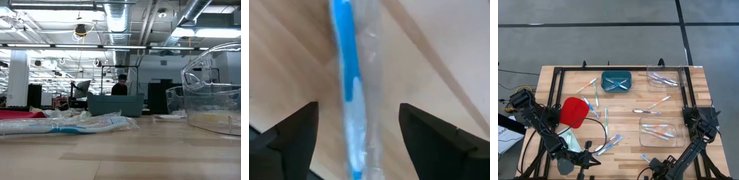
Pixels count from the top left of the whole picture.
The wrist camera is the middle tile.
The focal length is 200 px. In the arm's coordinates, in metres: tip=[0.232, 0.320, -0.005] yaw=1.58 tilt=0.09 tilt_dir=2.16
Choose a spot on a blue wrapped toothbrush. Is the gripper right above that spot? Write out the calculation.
Blue wrapped toothbrush: pixel (347, 69)
Going straight down, the gripper lands at: (360, 109)
Error right in the image ~ -0.009 m
Error up in the image ~ 0.025 m
Image right, in the arm's axes = (cos(yaw), sin(yaw)) = (cos(1.58), sin(1.58)) = (-0.009, 1.000)
Image up, in the arm's axes = (-sin(yaw), cos(yaw)) = (-1.000, -0.009)
Move = error right * image right + error up * image up = -0.009 * (-0.009, 1.000) + 0.025 * (-1.000, -0.009) = (-0.025, -0.009) m
Target = tip + move = (0.232, 0.320) + (-0.025, -0.009) = (0.207, 0.311) m
Length of the move = sqrt((-0.025)**2 + (-0.009)**2) = 0.027 m
Lined up (within 0.02 m)? 0.027 >= 0.02, so no
